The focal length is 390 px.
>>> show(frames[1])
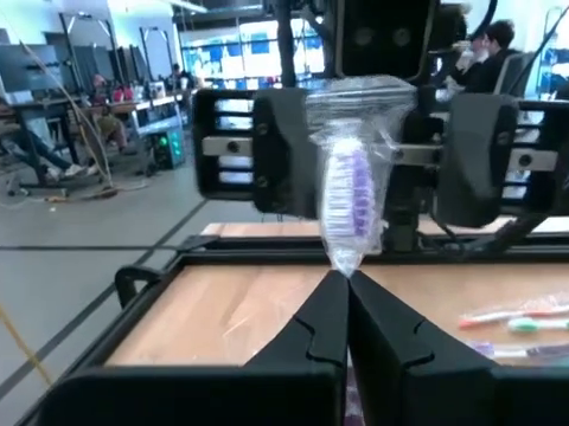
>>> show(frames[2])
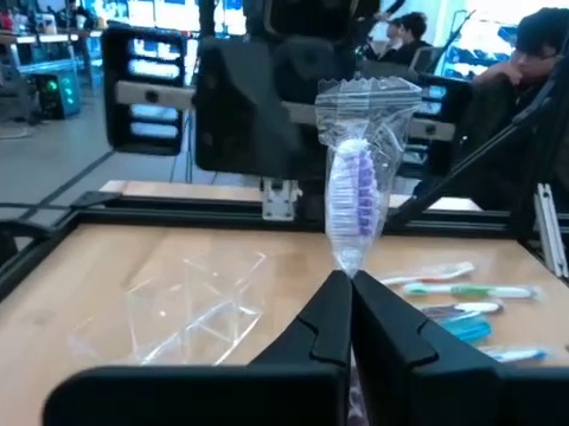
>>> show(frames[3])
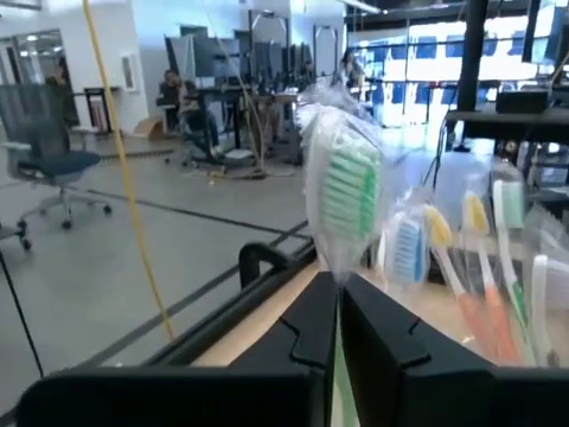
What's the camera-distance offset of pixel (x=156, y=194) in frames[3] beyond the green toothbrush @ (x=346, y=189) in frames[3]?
3.74 m
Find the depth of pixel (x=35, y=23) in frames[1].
4.44 m
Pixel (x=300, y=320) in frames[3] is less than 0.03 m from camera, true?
no
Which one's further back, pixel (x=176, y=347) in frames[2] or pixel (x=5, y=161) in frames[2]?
pixel (x=5, y=161) in frames[2]
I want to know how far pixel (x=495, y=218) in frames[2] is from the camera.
0.66 m
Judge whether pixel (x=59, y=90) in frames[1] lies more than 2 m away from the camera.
yes
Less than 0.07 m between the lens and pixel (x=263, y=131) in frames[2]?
no
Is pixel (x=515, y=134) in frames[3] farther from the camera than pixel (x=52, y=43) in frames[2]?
no
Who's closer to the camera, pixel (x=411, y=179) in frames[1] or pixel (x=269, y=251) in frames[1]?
pixel (x=411, y=179) in frames[1]
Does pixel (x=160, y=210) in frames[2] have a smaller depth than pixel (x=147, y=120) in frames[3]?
yes
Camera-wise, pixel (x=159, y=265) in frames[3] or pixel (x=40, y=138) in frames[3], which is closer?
pixel (x=159, y=265) in frames[3]
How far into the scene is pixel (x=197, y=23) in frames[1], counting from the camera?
4.52 m
